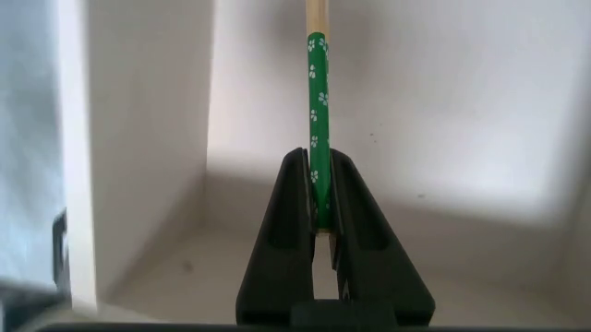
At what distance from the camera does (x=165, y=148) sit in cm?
25.4

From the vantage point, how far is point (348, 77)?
0.874 ft

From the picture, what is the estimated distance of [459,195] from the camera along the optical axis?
0.269 m

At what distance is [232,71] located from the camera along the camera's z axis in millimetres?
288

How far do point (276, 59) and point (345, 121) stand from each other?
0.279 feet

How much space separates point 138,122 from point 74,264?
106mm

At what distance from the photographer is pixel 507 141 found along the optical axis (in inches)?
9.87

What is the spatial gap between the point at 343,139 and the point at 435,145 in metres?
0.080

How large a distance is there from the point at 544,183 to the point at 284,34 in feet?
0.838

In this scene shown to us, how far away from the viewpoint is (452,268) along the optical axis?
28.6 cm

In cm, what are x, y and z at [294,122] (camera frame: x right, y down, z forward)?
(0.0, -4.0, 28.7)

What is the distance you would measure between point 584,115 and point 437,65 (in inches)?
4.51

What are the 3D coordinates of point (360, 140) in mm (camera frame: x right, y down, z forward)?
(61, -22, 277)

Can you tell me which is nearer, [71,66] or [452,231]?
[71,66]

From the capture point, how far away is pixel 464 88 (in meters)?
0.249

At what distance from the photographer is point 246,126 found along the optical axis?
0.976 feet

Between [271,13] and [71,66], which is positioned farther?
[271,13]

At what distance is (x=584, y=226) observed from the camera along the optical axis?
8.70 inches

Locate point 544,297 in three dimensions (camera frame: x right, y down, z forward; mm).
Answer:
(214, 114, 255)

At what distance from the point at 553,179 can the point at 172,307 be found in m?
0.313
